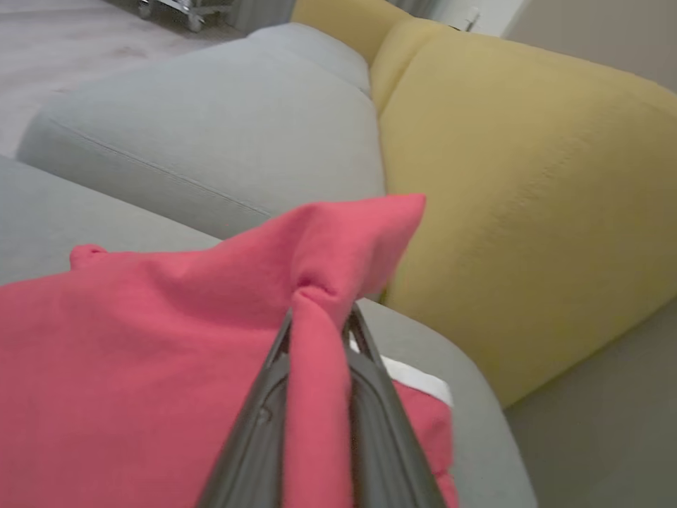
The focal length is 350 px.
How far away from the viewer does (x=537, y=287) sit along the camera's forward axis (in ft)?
1.487

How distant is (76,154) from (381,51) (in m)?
2.062

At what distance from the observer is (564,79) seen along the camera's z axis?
0.449 meters

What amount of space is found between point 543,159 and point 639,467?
40.8 cm

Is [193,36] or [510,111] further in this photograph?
[193,36]

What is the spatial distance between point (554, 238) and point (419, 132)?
1.539ft

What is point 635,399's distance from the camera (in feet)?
1.529

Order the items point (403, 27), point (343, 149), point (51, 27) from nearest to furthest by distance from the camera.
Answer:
point (343, 149), point (51, 27), point (403, 27)

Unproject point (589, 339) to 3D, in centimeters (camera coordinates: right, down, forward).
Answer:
(35.9, 12.3, 50.1)

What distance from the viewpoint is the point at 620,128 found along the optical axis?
37.3cm

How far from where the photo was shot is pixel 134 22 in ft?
6.430

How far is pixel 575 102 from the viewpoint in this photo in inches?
15.92

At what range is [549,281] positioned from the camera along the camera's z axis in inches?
17.59

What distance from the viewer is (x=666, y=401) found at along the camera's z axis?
0.433 m

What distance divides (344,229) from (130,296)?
78mm

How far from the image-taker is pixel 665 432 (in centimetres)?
41.9

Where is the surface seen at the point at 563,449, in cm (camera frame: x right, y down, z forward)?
(34.7, 30.0, 52.0)

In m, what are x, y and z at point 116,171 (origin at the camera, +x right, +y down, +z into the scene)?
(-0.287, -0.107, 0.438)

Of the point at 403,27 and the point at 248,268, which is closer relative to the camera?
the point at 248,268

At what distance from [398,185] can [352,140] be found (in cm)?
16.5

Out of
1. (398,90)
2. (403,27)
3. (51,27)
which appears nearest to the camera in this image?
(398,90)

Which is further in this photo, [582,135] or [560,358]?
[560,358]

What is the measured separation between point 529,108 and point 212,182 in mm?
417
